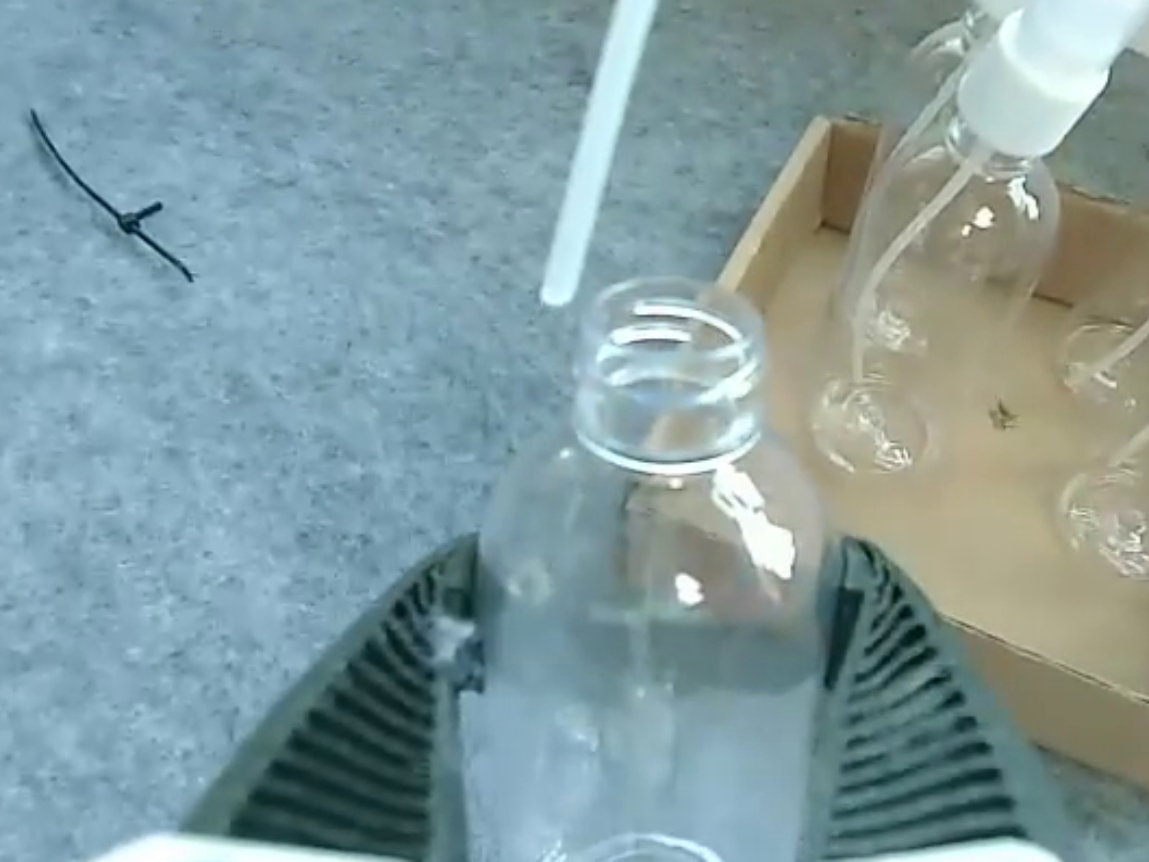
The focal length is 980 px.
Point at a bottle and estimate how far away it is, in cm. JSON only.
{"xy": [952, 246], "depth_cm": 21.5}
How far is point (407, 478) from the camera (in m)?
0.255
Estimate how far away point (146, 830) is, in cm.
19.6
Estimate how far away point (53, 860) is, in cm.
19.1
